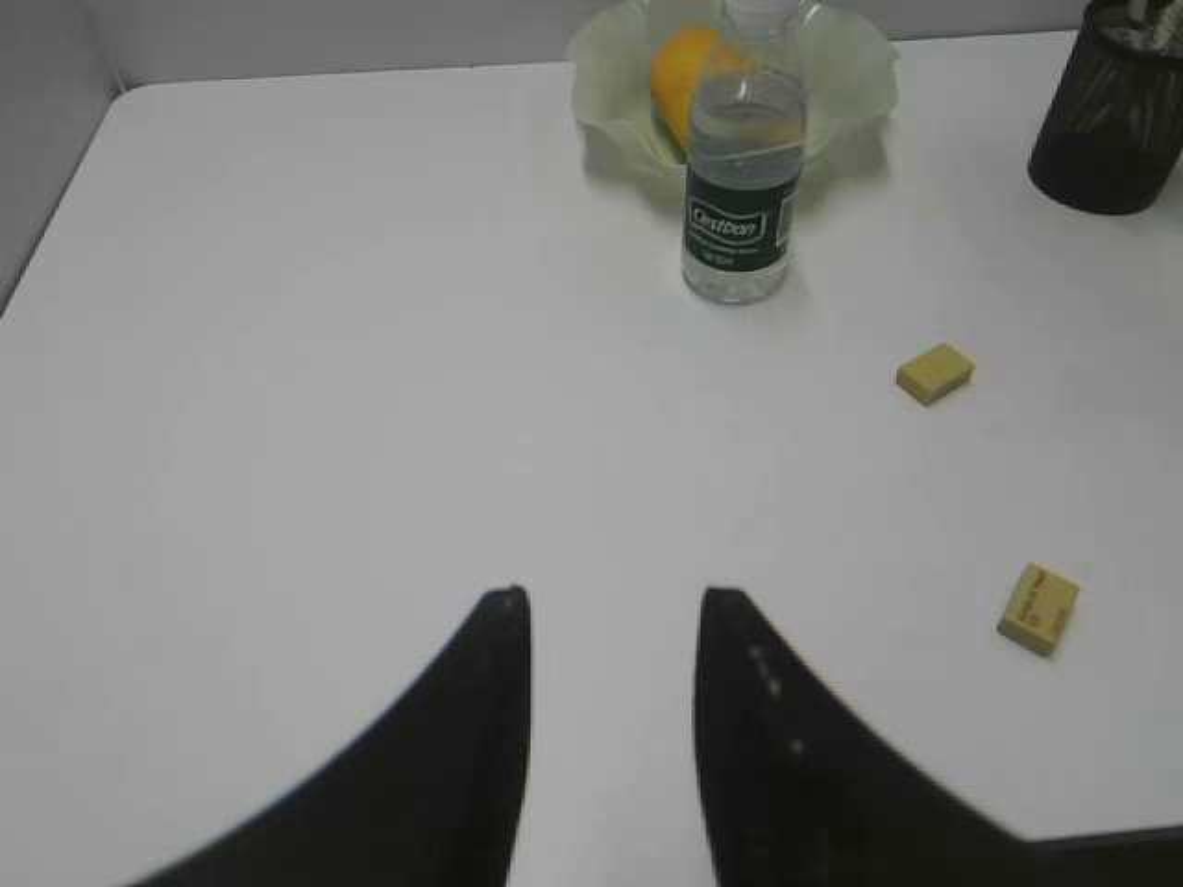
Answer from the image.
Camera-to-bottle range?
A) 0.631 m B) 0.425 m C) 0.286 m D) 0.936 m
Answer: B
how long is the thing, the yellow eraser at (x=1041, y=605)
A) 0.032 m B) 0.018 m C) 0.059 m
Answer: A
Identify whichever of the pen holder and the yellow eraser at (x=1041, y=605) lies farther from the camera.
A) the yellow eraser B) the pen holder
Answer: B
